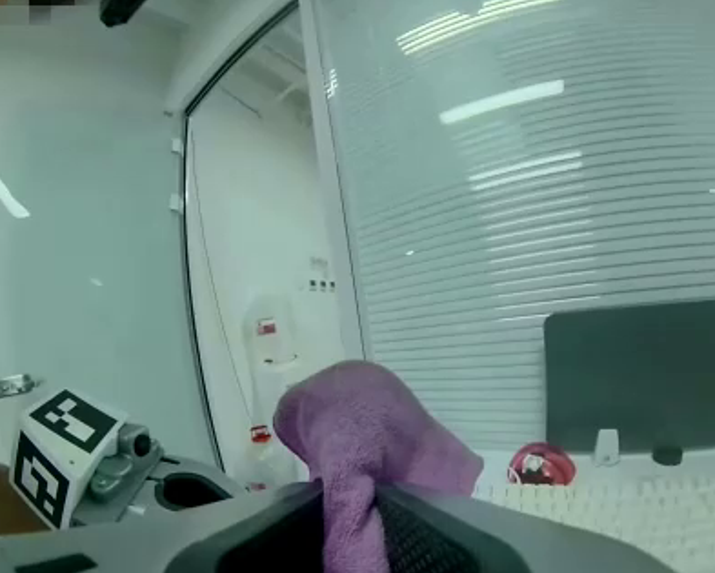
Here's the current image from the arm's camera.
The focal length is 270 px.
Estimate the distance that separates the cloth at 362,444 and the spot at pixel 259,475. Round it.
roughly 160 centimeters

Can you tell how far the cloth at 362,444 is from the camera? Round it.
roughly 10 centimeters

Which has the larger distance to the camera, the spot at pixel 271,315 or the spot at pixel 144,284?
the spot at pixel 271,315

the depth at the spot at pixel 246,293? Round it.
roughly 170 centimeters

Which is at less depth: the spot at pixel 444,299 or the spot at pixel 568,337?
the spot at pixel 568,337

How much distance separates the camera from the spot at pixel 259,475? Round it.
roughly 124 centimeters

